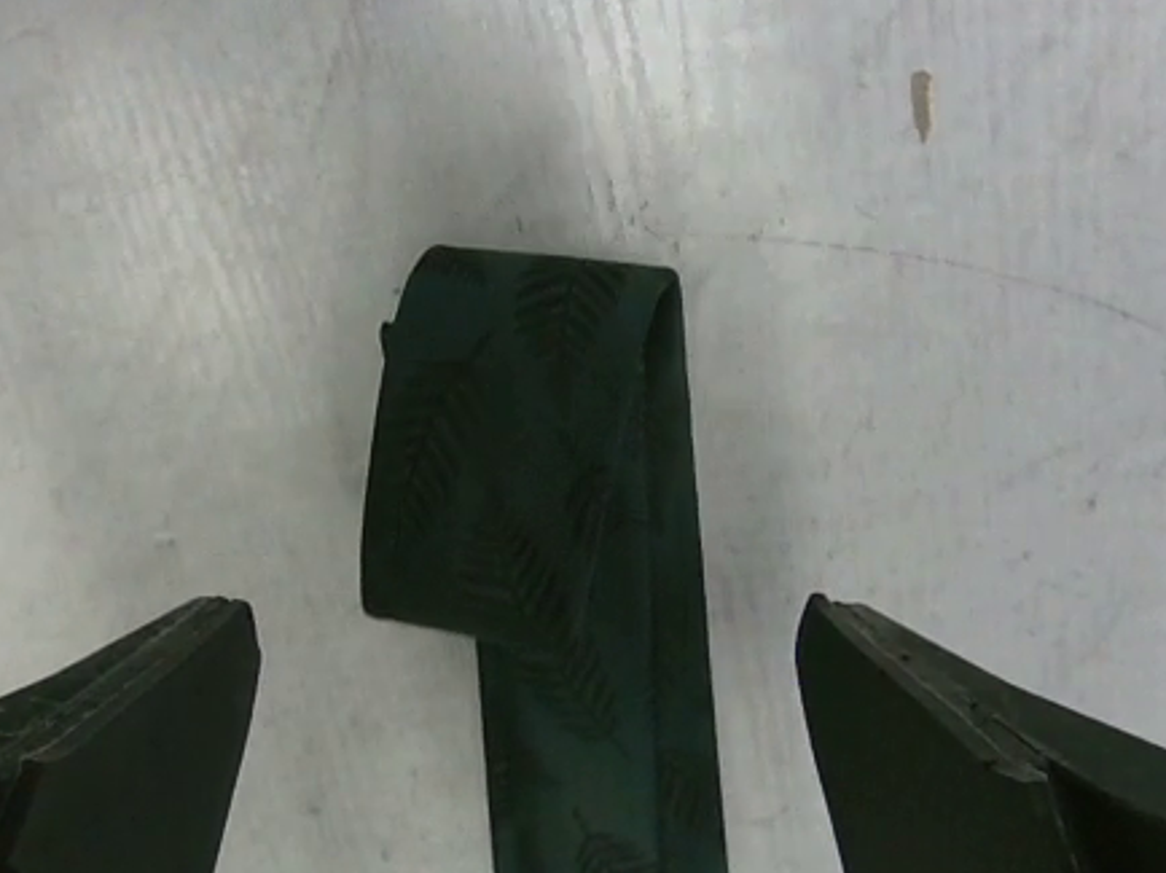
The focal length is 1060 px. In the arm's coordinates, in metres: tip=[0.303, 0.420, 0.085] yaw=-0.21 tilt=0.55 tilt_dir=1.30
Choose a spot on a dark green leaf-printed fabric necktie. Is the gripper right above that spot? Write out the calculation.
Dark green leaf-printed fabric necktie: pixel (527, 498)
Spot straight below the gripper: (501, 518)
Gap right in the picture: about 0.004 m
Gap up in the picture: about 0.003 m
Picture right, in the arm's axes = (cos(yaw), sin(yaw)) = (cos(-0.21), sin(-0.21)) = (0.978, -0.208)
Picture up, in the arm's axes = (-sin(yaw), cos(yaw)) = (0.208, 0.978)
Move = gap right * picture right + gap up * picture up = 0.004 * (0.978, -0.208) + 0.003 * (0.208, 0.978) = (0.005, 0.002) m
Goal = tip + move = (0.303, 0.420) + (0.005, 0.002) = (0.308, 0.422) m
Length of the move = sqrt(0.005^2 + 0.002^2) = 0.005 m
Lined up (within 0.02 m)? 0.005 < 0.02, so yes
